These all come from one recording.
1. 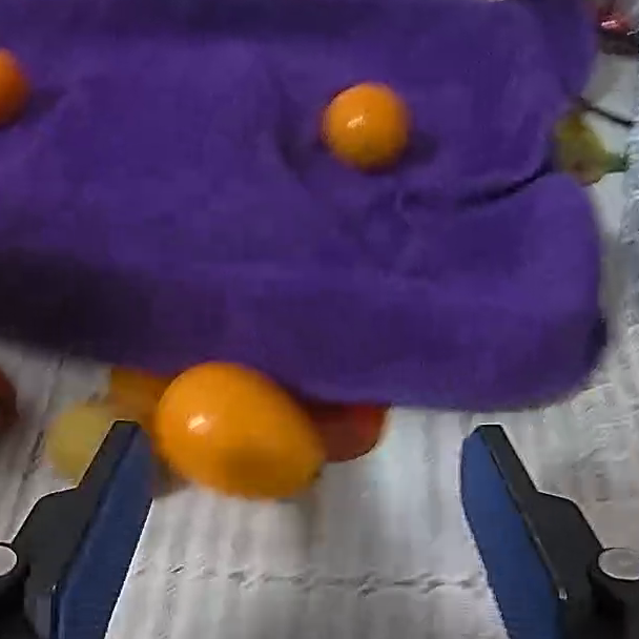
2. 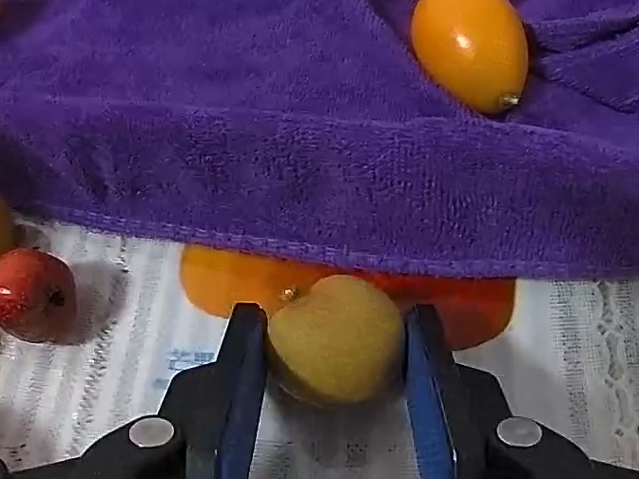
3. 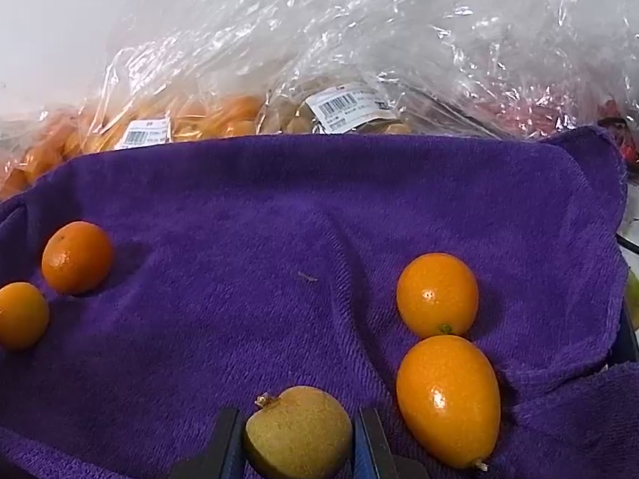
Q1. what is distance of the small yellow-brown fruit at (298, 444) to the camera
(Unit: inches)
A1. 4.1 inches.

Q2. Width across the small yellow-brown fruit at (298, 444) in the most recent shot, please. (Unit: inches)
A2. 1.1 inches.

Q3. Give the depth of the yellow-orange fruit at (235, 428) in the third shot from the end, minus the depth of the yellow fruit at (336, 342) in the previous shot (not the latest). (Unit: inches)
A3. 1.7 inches.

